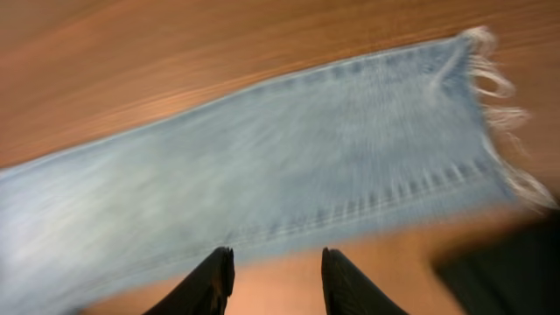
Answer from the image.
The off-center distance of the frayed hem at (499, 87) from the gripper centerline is 16.3 cm right.
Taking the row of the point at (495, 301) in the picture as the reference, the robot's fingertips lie above it.
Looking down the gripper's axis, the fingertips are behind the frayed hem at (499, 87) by 13.9 cm.
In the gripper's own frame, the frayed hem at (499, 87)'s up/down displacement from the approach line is 3.1 cm up.
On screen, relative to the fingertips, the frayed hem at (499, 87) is higher.
